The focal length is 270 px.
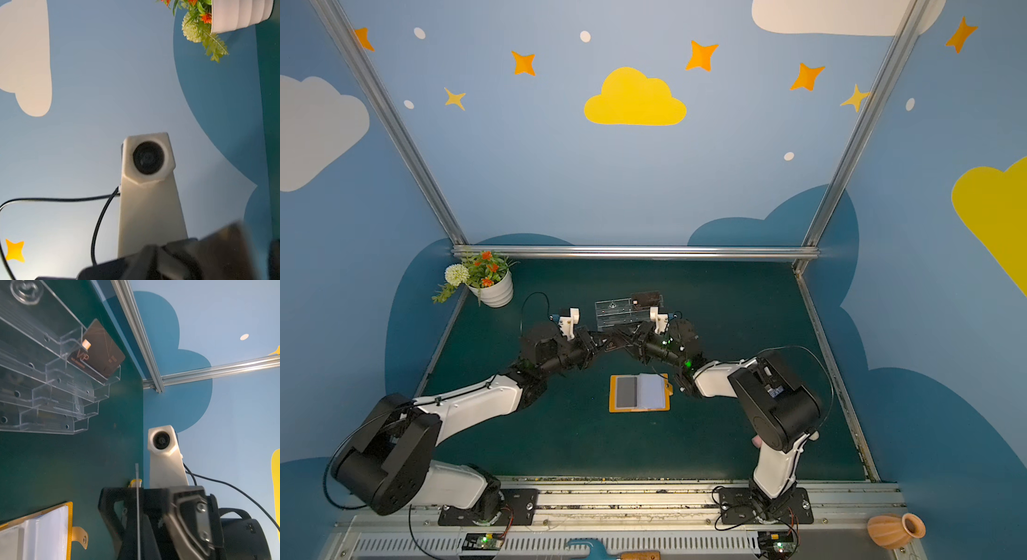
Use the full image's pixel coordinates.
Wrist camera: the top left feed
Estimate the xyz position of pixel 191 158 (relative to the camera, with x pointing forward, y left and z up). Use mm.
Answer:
(679, -135, -42)

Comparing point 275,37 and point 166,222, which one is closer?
point 166,222

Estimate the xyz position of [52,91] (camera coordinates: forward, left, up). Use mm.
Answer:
(729, 206, 117)

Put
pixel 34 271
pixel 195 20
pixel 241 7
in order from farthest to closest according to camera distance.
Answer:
1. pixel 34 271
2. pixel 195 20
3. pixel 241 7

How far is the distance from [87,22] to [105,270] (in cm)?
63.9

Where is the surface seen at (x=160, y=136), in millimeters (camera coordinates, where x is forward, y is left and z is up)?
(190, -16, 3)

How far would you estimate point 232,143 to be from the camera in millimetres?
653

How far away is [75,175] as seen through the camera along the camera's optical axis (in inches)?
29.15

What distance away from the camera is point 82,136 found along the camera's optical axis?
72.7cm

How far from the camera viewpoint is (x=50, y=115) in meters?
0.736

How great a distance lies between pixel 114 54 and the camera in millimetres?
690

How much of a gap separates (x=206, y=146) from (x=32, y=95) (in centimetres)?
44.8

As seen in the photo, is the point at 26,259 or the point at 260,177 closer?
the point at 260,177

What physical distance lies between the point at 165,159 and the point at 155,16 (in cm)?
56.0

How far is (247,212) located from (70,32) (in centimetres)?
61.4

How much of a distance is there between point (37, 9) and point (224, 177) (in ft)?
1.999

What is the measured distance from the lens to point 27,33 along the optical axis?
0.724 metres

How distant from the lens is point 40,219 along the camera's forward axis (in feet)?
2.520

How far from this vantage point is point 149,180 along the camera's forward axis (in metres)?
0.187

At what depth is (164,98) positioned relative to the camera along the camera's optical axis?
67.7 centimetres

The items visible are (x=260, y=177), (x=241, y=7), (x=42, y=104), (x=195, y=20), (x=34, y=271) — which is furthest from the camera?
(x=34, y=271)

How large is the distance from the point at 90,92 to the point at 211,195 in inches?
15.35

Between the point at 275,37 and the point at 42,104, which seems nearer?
the point at 275,37
